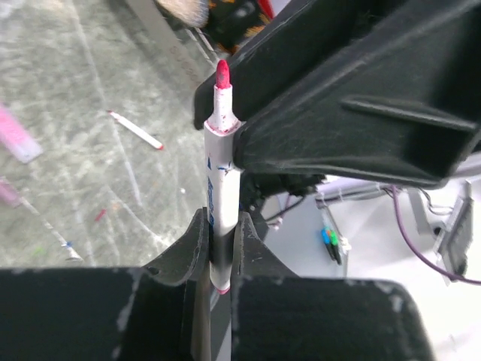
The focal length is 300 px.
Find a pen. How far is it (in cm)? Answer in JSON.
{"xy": [221, 125], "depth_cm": 9.1}
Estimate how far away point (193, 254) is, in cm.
8.9
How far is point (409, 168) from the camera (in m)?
0.103
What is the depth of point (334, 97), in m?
0.077
